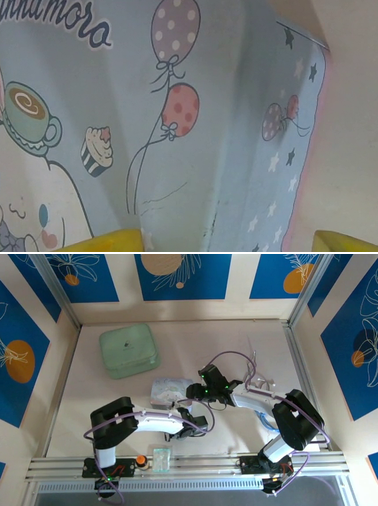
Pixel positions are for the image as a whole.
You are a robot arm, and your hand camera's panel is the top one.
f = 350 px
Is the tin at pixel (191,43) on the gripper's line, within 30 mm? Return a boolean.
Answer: False
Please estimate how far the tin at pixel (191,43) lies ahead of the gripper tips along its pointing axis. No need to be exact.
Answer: Close to 1 cm.
